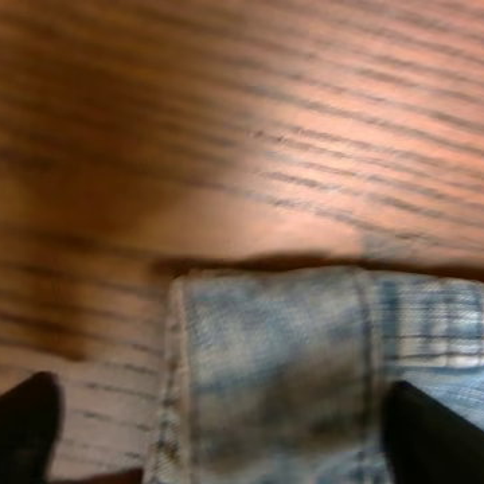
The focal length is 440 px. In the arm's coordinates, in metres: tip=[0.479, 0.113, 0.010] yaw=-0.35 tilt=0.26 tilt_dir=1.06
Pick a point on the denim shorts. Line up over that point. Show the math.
Denim shorts: at (293, 343)
Going straight down, the gripper lands at: (220, 397)
Error right in the image ≈ 0.016 m
Error up in the image ≈ 0.011 m
Image right, in the arm's axes = (cos(yaw), sin(yaw)) = (cos(-0.35), sin(-0.35)) = (0.939, -0.343)
Image up, in the arm's axes = (-sin(yaw), cos(yaw)) = (0.343, 0.939)
Move = error right * image right + error up * image up = 0.016 * (0.939, -0.343) + 0.011 * (0.343, 0.939) = (0.019, 0.005) m
Target = tip + move = (0.479, 0.113) + (0.019, 0.005) = (0.498, 0.118) m
Distance to move = sqrt(0.019^2 + 0.005^2) = 0.01965 m
Lined up to begin with (within 0.02 m)? 0.01965 < 0.02, so yes
